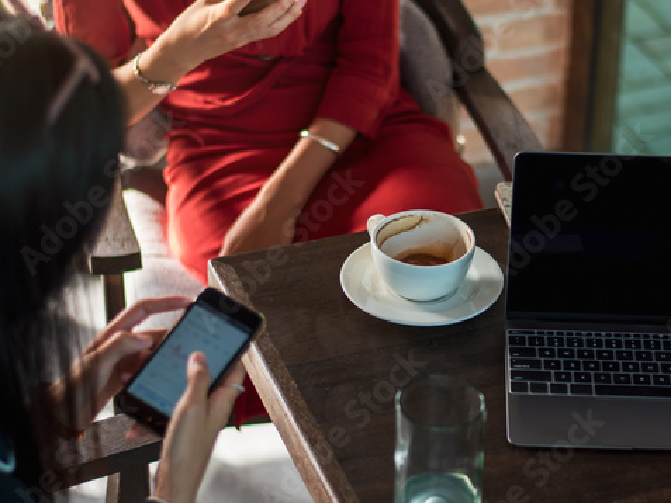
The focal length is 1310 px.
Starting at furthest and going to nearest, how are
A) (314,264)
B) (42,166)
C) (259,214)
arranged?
(259,214), (314,264), (42,166)

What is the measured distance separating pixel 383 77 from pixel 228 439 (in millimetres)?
777

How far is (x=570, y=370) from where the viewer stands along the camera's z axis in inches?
59.6

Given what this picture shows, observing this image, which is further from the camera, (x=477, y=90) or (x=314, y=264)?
(x=477, y=90)

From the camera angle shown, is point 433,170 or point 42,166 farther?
point 433,170

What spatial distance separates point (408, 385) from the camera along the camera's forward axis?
1.34m

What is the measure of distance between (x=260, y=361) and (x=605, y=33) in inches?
66.7

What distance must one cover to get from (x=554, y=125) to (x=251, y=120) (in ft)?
3.71

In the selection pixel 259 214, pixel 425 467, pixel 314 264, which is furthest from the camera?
pixel 259 214

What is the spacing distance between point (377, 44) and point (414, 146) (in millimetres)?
193

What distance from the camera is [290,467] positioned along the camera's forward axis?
8.14ft

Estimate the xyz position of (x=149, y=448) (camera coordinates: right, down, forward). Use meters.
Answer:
(-0.22, 0.24, 1.58)

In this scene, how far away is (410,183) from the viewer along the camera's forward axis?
2.20 m

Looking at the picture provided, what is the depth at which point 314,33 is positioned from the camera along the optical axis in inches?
90.6

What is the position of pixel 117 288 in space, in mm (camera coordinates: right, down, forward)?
(-358, 61, 2190)

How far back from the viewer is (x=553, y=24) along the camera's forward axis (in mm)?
3047

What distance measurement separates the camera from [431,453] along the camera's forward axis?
4.36 ft

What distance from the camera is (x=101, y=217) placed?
3.91ft

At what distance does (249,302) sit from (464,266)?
0.28 m

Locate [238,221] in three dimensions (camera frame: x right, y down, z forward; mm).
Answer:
(-158, -50, 2167)

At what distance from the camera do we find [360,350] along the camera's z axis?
5.15 feet

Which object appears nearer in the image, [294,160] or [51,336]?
[51,336]

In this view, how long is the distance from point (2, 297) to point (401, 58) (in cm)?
145
